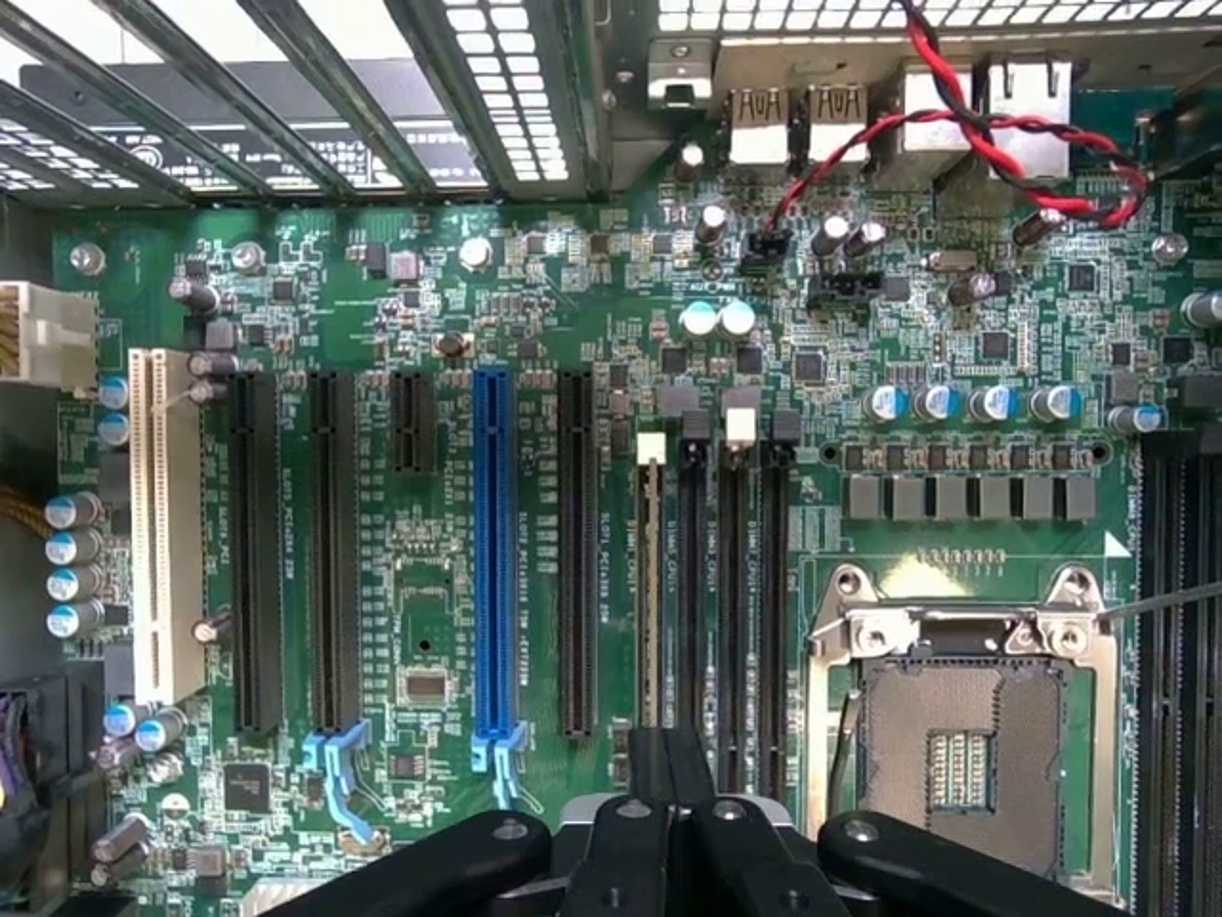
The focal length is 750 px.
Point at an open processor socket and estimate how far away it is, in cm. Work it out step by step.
Pixel: (955, 736)
Edges: (808, 731), (1116, 731)
Apparent size = 1116 - 808 = 308 px
Actual size ~ 7.7 cm
Depth = focal length * actual size / apparent size = 750 * 7.7 / 308 = 18.8 cm
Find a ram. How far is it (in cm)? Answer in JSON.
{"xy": [653, 593], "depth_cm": 18.5}
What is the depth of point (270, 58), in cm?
19.2
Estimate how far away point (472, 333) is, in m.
0.19
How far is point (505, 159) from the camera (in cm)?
16.2
